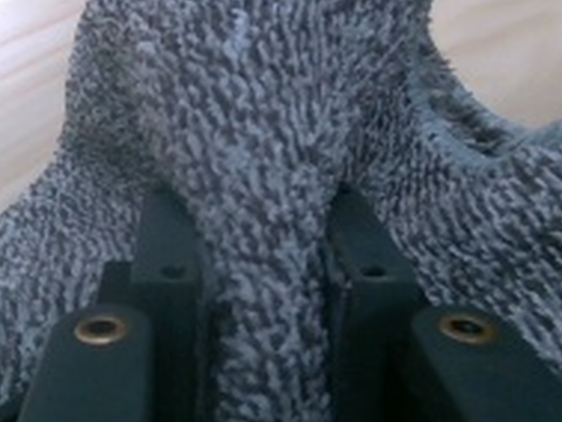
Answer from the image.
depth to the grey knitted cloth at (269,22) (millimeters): 88
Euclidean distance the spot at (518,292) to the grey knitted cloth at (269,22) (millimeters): 53
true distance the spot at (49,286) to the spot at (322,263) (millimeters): 41
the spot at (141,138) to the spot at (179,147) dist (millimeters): 18
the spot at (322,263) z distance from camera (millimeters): 85
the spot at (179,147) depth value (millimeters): 88
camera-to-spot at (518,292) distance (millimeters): 100
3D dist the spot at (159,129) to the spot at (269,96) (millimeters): 16
